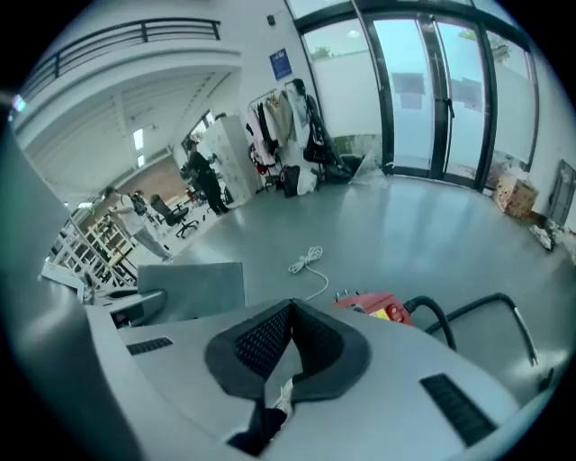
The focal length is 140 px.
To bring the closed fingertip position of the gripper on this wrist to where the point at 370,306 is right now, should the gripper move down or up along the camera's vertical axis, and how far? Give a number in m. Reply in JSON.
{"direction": "down", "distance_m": 0.146}

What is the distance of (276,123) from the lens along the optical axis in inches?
64.36

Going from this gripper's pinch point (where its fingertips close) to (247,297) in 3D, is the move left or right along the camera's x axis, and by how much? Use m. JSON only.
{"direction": "left", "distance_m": 0.314}

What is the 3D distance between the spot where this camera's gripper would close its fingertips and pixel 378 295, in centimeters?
36.4

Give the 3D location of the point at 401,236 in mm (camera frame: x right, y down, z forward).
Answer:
(898, 26, 942)

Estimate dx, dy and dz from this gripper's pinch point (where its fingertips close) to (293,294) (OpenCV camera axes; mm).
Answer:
(17, 344, 723)

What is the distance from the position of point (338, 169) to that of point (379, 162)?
73.3cm

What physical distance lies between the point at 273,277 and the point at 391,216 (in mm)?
1224

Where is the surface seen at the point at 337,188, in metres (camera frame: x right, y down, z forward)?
(0.656, -0.640, 1.853)

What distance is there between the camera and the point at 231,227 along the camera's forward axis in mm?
1759

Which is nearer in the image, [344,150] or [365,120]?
[365,120]

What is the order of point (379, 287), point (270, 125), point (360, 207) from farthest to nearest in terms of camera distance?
1. point (270, 125)
2. point (360, 207)
3. point (379, 287)

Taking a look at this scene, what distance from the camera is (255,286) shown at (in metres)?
0.95

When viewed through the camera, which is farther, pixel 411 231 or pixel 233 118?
pixel 233 118

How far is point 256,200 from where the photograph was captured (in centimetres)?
227.5

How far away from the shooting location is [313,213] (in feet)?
4.90

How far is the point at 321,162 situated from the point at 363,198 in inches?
30.53

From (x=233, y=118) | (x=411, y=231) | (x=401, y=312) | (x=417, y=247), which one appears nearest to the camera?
(x=401, y=312)

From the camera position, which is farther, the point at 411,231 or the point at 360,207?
the point at 360,207

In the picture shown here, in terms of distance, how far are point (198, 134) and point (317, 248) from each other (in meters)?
4.92

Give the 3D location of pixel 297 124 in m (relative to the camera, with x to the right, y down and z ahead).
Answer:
(0.064, -1.367, 1.449)

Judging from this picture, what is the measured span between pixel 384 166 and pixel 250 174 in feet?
8.34

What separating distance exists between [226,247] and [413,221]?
193.4cm

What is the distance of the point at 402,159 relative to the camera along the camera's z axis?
1.59 m

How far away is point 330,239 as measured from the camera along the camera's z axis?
3.725 ft

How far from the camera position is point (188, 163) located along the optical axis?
78.74 inches

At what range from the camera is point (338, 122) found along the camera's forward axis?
5.685 feet
